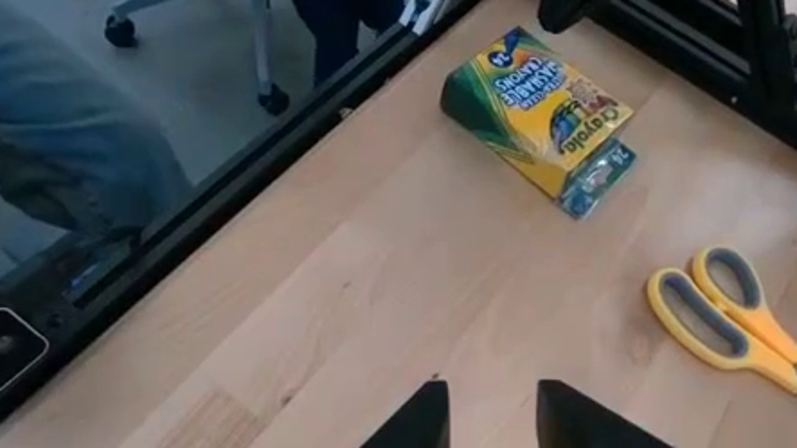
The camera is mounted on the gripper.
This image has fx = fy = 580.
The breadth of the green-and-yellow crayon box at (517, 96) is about 7.3 centimetres.
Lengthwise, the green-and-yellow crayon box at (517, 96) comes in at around 12.0 centimetres.
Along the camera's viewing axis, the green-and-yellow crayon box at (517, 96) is 34.9 centimetres out.
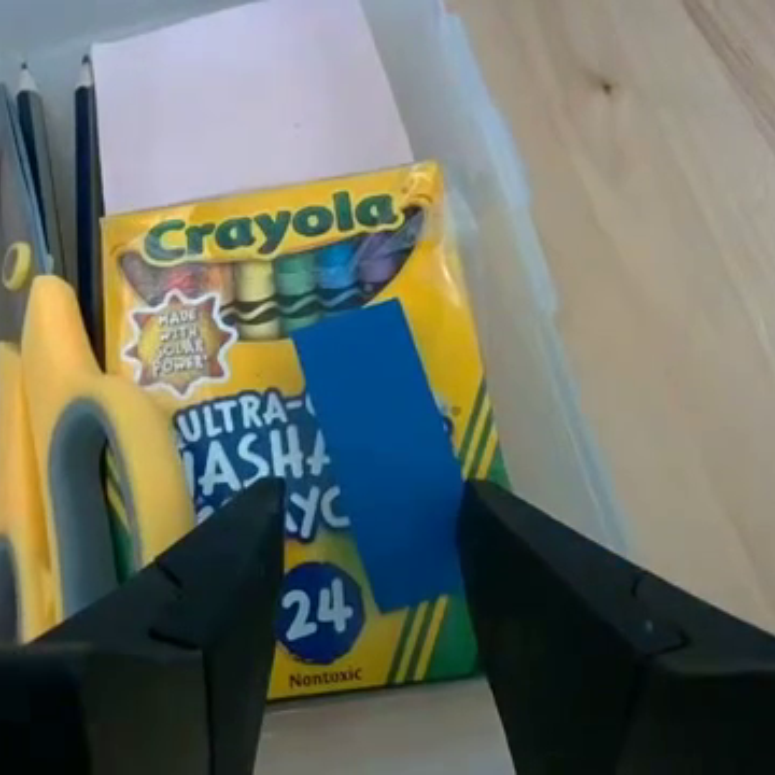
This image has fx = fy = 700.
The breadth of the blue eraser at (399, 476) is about 1.9 centimetres.
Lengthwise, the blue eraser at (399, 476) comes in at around 4.8 centimetres.
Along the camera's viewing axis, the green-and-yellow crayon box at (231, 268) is 13.0 centimetres out.
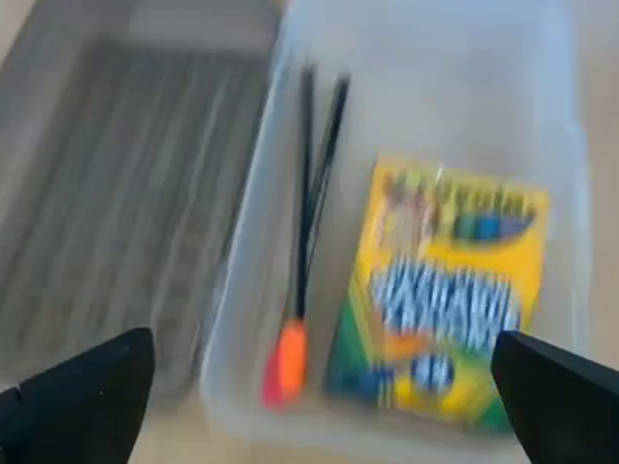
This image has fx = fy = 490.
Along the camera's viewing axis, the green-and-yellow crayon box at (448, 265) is 17.9 centimetres out.
